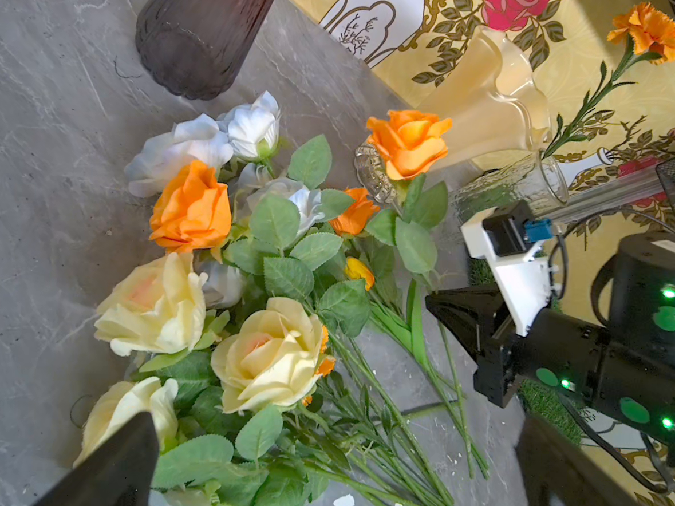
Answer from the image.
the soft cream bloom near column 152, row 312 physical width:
6.6cm.
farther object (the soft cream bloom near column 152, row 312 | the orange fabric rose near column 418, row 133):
The orange fabric rose.
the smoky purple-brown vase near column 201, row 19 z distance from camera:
33.4cm.
